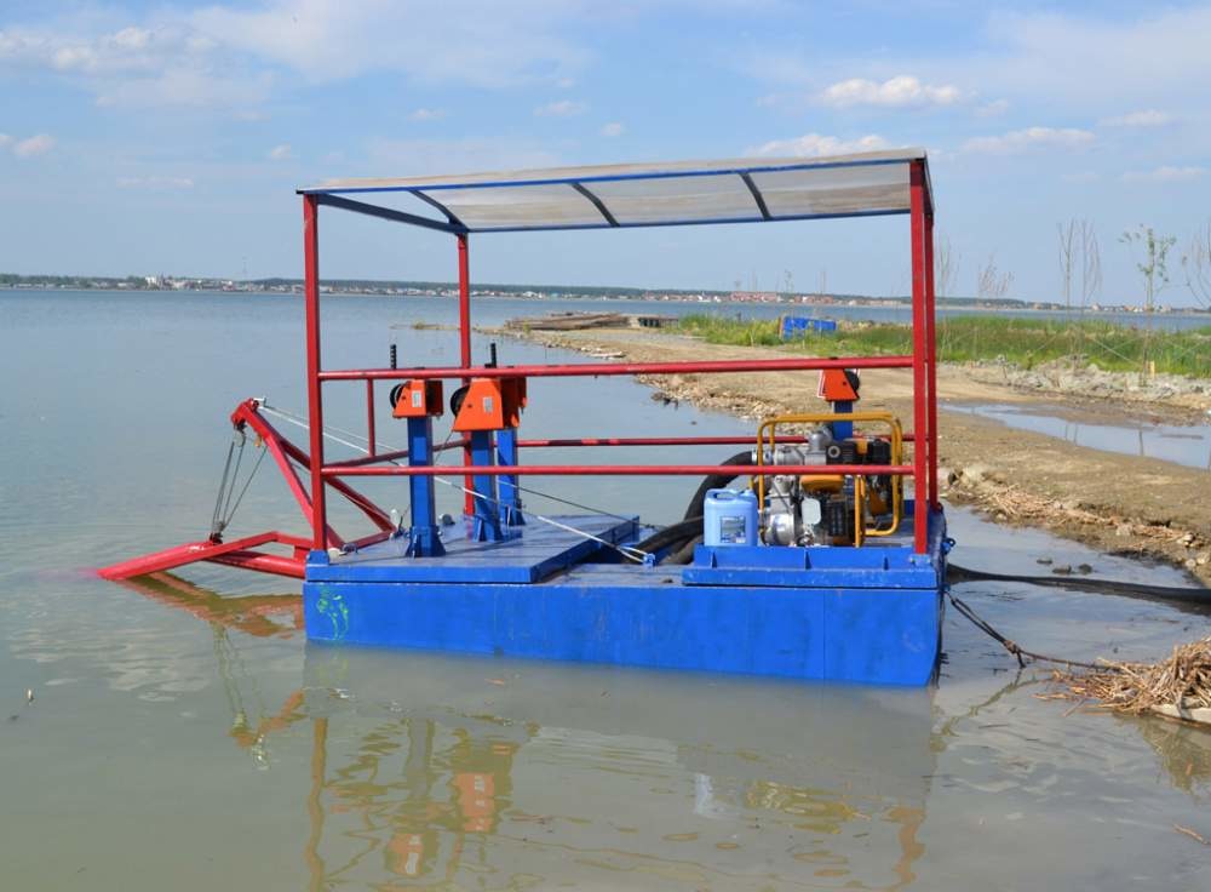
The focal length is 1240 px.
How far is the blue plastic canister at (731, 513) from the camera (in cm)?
637.5
